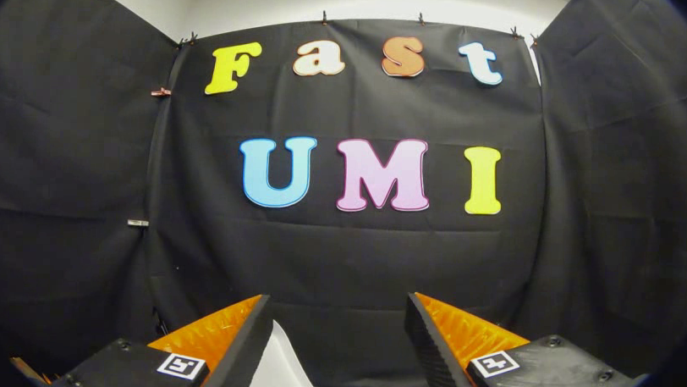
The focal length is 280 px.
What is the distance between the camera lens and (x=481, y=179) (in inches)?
39.00

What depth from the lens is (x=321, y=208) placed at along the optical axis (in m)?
1.026

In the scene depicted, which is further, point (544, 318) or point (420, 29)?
point (420, 29)

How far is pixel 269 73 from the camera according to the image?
1250mm

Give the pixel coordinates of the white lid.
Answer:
(279, 380)

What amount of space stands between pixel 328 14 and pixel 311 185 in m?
1.245

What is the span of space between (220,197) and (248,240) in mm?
233

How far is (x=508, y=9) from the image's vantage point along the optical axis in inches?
49.00

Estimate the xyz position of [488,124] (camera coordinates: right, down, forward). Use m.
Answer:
(0.616, -0.330, 1.032)

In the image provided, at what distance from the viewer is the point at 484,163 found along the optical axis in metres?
1.001

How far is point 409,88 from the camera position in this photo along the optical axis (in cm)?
112.6

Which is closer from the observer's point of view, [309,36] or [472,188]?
[472,188]

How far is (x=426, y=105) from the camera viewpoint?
109.3cm

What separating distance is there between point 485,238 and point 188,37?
229.6 centimetres

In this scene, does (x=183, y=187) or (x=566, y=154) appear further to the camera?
(x=183, y=187)

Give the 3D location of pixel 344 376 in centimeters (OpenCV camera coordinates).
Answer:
(0.5, 88.6, 93.1)

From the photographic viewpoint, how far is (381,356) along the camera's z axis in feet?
3.039

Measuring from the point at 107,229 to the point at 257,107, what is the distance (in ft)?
3.058
